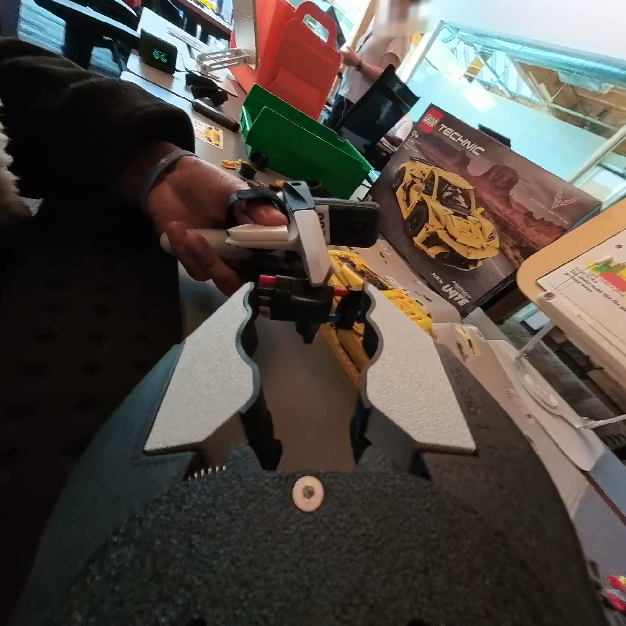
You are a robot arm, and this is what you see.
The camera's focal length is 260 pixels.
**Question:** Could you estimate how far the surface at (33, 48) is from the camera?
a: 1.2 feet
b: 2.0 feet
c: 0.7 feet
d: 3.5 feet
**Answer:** c: 0.7 feet

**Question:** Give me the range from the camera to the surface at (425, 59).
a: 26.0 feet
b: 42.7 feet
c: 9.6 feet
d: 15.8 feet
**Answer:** d: 15.8 feet

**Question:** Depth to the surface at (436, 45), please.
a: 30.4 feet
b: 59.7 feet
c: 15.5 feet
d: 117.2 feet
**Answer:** c: 15.5 feet

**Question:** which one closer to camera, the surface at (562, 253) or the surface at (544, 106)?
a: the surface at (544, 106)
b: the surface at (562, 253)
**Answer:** b: the surface at (562, 253)

